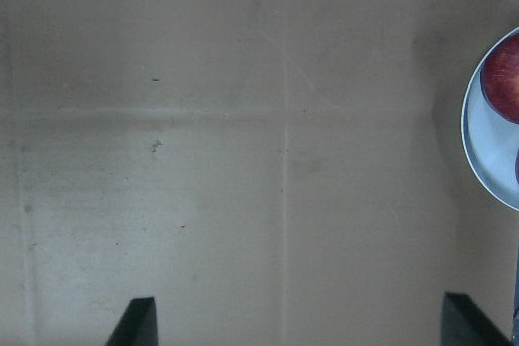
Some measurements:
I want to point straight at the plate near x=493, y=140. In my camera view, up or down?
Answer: Up.
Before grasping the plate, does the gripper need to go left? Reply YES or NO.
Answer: NO.
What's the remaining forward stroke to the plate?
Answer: Approximately 27.4cm.
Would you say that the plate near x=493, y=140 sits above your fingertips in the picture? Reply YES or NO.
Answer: YES.
